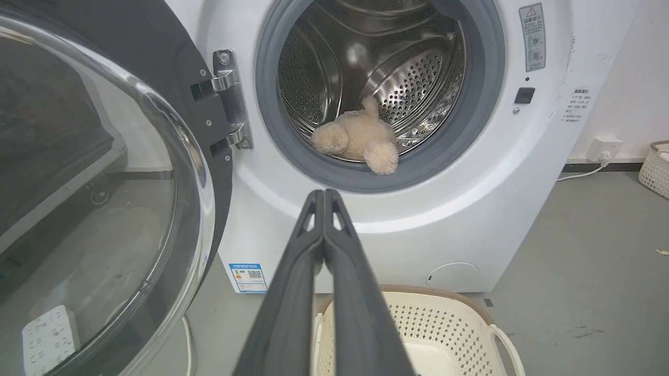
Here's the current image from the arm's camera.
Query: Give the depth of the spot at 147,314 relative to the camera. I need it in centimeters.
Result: about 25.7 centimetres
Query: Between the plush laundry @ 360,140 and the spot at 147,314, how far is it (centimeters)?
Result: about 40.9 centimetres
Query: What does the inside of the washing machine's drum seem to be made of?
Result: The drum seems to be made of shiny metal.
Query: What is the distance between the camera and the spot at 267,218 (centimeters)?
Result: about 46.1 centimetres
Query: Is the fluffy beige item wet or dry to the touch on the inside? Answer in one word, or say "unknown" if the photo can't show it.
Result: Unknown
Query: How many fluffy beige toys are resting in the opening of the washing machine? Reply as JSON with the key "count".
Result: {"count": 1}
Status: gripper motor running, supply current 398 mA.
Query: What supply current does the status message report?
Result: The reported supply current is 398 mA.
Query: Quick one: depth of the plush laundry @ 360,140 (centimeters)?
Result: about 50.0 centimetres
